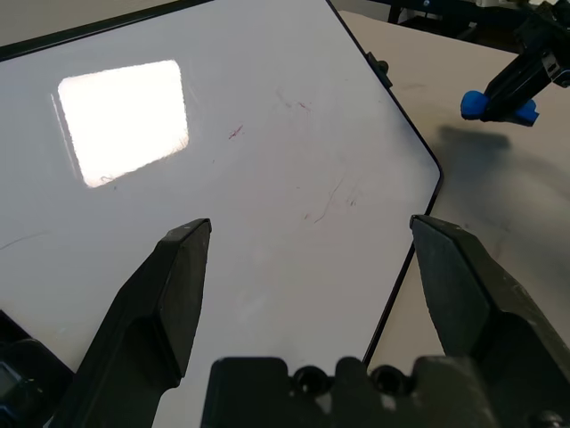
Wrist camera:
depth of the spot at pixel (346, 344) ~19.3 centimeters
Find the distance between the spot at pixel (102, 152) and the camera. ~14.6 centimeters
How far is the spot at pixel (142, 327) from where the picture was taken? ~7.4 centimeters
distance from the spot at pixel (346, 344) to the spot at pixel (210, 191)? ~11.0 centimeters
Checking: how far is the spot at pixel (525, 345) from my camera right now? ~7.0 centimeters
